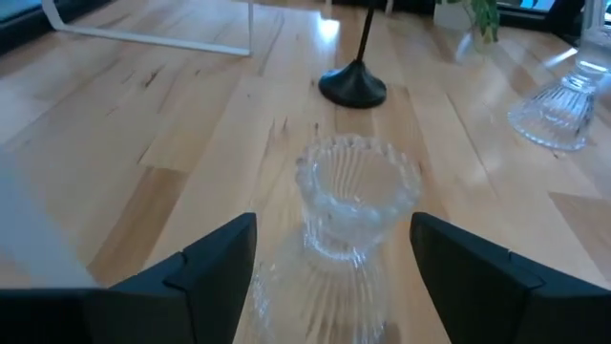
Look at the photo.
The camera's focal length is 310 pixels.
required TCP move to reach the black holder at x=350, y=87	right: 1.3 inches / up: 1.3 inches / forward: 8.7 inches
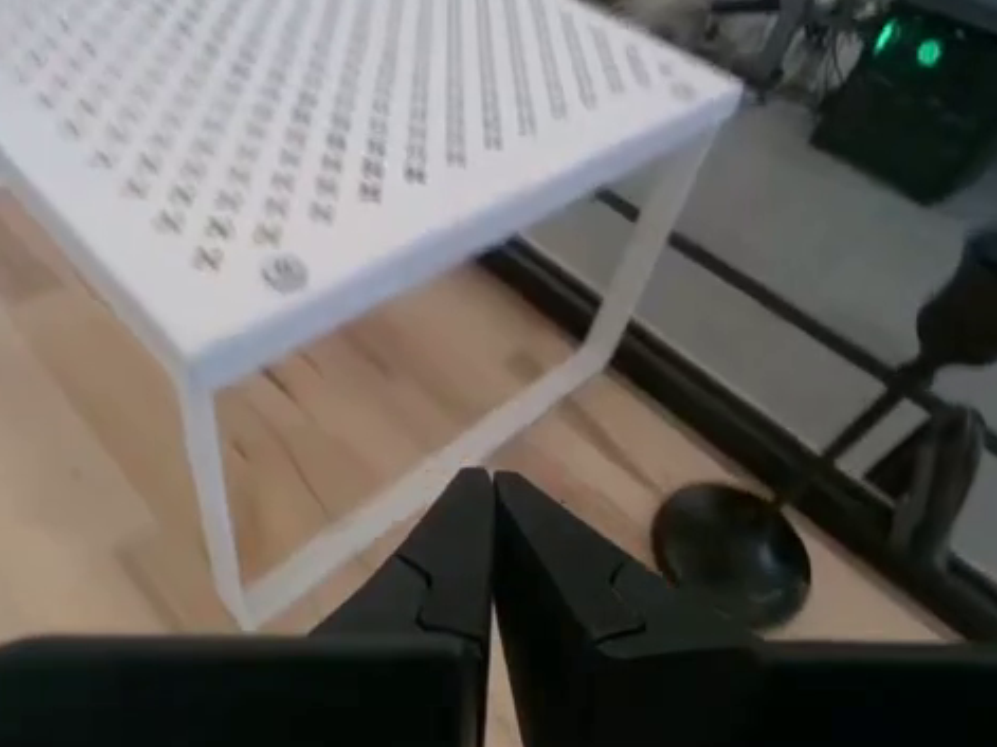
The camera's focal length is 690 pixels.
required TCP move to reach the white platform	left: 2.1 inches / up: 1.9 inches / forward: 3.9 inches
